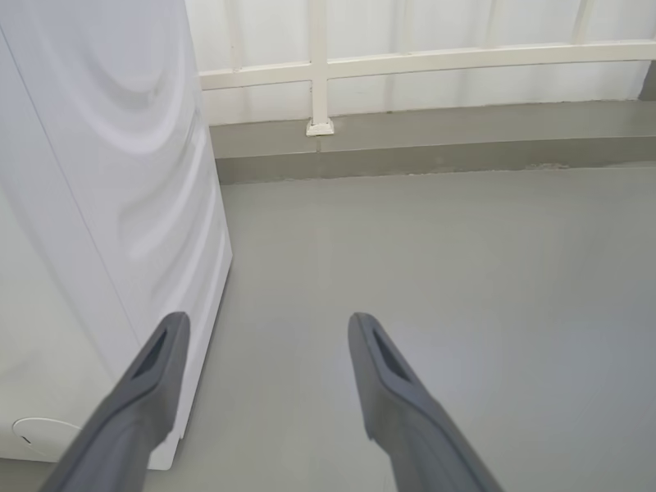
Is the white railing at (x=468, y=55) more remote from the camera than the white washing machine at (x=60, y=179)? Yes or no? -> yes
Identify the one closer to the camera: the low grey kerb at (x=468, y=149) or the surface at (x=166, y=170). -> surface at (x=166, y=170)
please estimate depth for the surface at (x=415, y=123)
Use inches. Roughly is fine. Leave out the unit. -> 42
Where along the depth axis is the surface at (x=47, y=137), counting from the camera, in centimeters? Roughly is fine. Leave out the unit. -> 23
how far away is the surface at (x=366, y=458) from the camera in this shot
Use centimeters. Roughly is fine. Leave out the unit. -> 45
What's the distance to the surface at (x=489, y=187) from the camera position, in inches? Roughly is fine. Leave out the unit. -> 36
